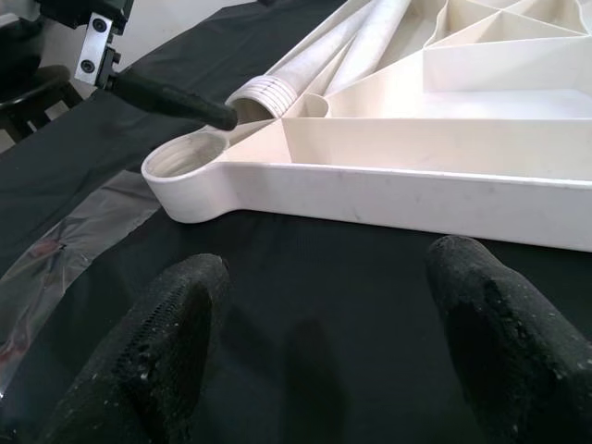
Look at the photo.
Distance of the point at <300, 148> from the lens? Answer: ~25.4 cm
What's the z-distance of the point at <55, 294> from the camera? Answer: ~23.3 cm
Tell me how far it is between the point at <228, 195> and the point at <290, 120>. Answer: ~6.3 cm
